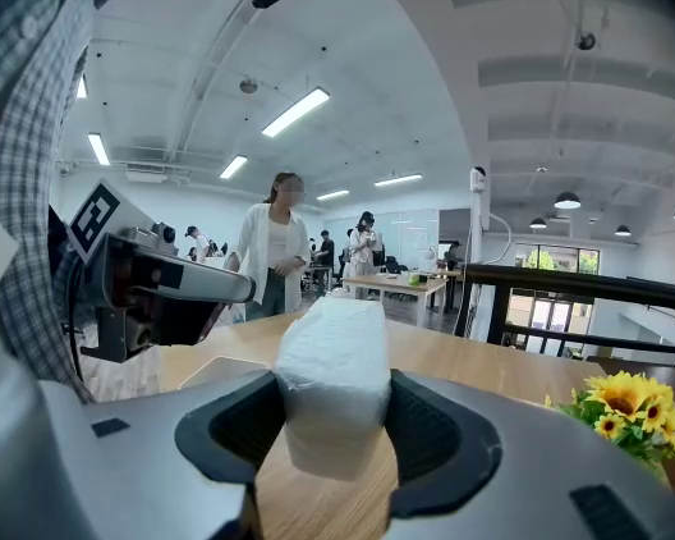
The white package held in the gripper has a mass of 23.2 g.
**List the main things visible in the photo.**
gripper jaws, white package, wooden tables, sunflowers, people, ceiling lights, black railing

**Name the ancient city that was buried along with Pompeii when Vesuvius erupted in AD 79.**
Herculaneum was also buried by the eruption of Vesuvius in AD 79.

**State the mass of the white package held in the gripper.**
23.2 g

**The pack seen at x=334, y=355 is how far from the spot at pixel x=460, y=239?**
5.49 m

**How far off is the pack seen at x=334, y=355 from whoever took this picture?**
0.09 m

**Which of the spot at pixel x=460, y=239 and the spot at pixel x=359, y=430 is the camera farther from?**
the spot at pixel x=460, y=239

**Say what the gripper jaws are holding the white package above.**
a wooden table

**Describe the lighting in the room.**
The room is brightly lit by long ceiling lights, with daylight coming through the windows.

